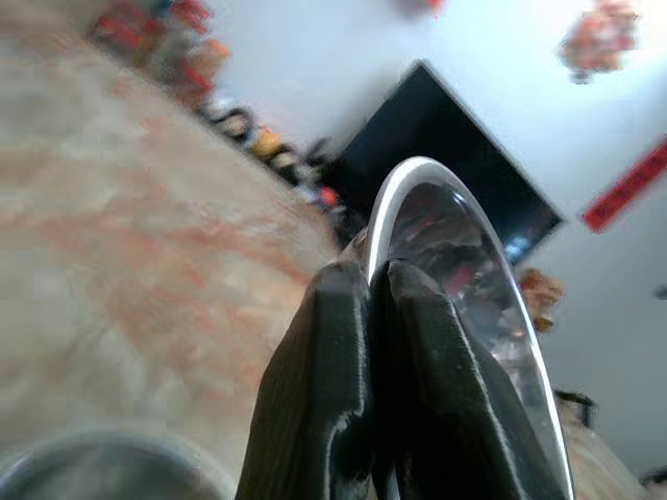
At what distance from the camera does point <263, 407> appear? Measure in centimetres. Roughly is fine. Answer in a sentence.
Relative to the camera, point <263, 407> sits at a depth of 7 centimetres.
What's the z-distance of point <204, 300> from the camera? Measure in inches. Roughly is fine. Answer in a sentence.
Seen from the camera, point <204, 300> lies at a depth of 14 inches.
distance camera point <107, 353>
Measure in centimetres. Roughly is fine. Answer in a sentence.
Point <107, 353> lies at roughly 25 centimetres from the camera.
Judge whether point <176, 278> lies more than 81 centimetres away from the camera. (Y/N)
N.
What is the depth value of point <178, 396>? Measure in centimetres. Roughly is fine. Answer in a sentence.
The camera is separated from point <178, 396> by 27 centimetres.
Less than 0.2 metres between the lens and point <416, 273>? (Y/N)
Y.
